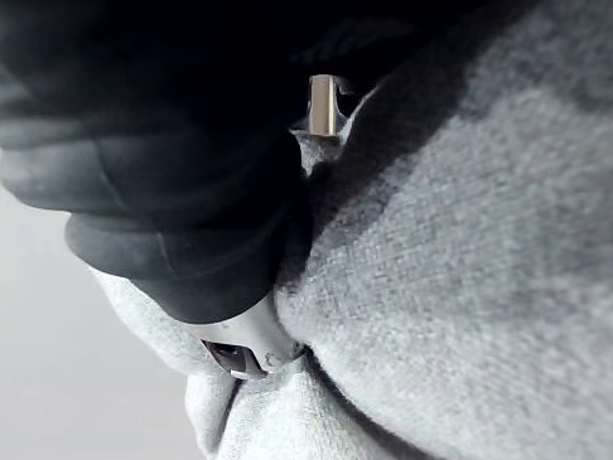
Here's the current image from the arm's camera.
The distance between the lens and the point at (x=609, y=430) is 49 millimeters.
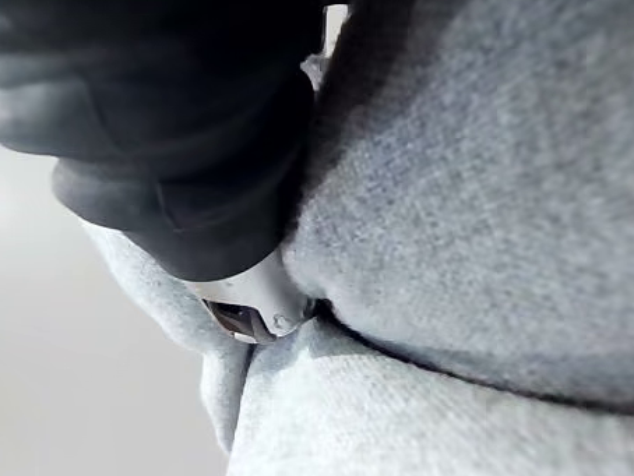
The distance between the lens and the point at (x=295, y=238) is 74 millimeters.
